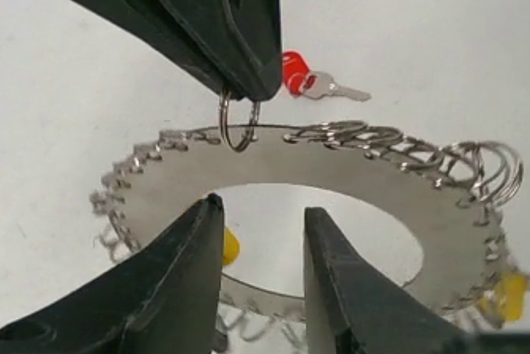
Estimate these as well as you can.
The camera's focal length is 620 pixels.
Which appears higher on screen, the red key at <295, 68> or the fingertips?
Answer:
The red key at <295, 68>
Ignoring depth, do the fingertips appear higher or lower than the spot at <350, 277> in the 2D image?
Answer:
Higher
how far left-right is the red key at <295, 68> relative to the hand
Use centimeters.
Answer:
Right 1.2 cm
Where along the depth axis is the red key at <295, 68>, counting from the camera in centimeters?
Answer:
47.2 cm
